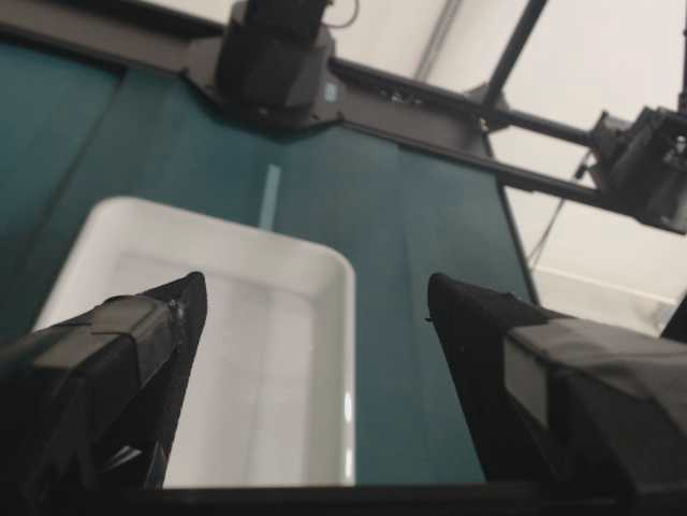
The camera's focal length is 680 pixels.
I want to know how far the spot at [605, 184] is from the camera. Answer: 878 mm
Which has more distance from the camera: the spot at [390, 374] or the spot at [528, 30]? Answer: the spot at [528, 30]
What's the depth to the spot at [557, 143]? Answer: 988 mm
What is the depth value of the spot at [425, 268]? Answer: 660 mm
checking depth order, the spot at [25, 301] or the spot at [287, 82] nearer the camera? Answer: the spot at [25, 301]
